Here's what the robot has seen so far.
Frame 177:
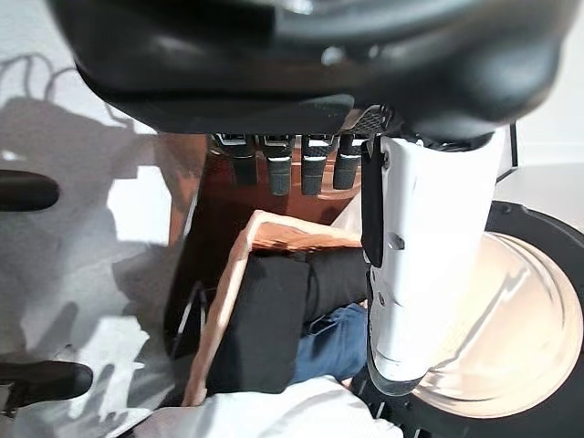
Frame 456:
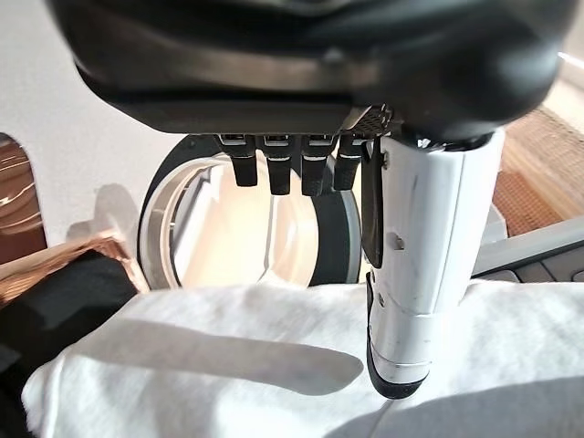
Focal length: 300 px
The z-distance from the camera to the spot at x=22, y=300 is 9.4 inches.
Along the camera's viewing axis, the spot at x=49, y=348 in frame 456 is 9.4 inches out.
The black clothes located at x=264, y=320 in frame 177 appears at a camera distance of 12.2 inches.
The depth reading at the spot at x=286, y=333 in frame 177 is 12.7 inches.
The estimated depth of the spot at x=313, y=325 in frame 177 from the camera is 13.8 inches.
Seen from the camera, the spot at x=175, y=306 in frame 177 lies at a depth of 24.3 inches.
